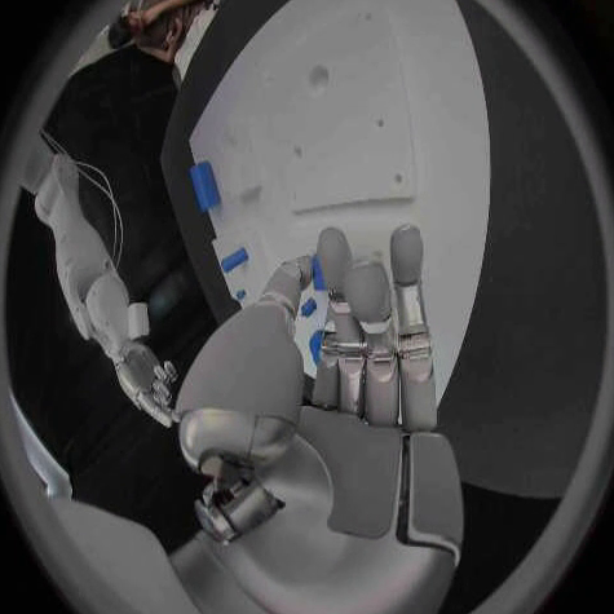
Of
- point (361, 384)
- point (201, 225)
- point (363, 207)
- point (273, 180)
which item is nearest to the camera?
point (361, 384)

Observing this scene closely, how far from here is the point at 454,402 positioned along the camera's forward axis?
145mm

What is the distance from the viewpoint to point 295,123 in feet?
0.38

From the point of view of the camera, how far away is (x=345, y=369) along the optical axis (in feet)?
0.30

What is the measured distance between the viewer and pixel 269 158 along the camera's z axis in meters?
0.15

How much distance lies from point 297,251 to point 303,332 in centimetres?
10.8

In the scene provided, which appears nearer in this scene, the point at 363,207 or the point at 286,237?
the point at 363,207

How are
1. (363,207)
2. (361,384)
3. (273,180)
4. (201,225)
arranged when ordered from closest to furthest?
(361,384) → (363,207) → (273,180) → (201,225)

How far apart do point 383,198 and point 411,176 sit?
2.3 centimetres

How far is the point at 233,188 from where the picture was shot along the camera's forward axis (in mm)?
179

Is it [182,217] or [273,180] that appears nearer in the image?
[273,180]

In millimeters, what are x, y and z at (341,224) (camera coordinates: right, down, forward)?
(29, -56, 141)

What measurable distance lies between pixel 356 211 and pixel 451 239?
7.3 cm

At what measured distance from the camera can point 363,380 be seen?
90mm

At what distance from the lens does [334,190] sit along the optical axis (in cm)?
12.6

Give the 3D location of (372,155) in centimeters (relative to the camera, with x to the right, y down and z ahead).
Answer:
(4.3, -8.0, 9.5)

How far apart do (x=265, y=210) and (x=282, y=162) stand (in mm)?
58

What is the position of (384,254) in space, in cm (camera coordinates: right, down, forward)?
(6.1, -3.3, 12.8)

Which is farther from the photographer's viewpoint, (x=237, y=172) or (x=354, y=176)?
(x=237, y=172)

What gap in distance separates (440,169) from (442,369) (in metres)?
0.14

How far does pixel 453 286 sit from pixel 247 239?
0.790ft

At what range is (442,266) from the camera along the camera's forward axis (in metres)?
0.10

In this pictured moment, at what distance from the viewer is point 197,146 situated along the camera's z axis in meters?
0.22
